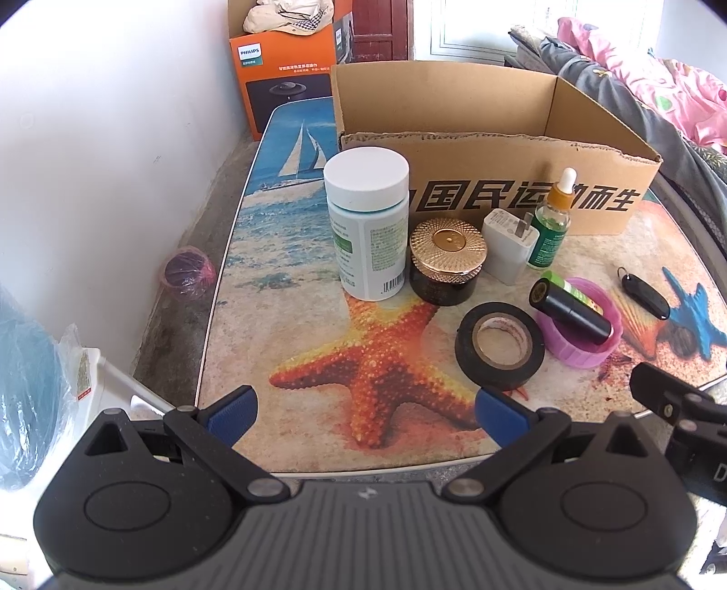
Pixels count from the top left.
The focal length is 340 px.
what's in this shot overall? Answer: A gripper reaches toward a beach-print table holding bottles, a jar, a roll of tape and other small items in front of an open cardboard box.
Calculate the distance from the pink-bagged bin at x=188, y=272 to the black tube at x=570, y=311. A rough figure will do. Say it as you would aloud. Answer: Eighty-nine centimetres
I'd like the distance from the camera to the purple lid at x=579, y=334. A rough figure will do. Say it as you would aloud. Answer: Twenty-two centimetres
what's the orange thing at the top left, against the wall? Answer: a Philips product box
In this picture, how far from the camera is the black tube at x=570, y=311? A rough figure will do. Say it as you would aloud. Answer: Twenty-one centimetres
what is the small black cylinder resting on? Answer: the pink ring-shaped item
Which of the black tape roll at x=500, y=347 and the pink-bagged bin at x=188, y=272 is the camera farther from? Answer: The pink-bagged bin
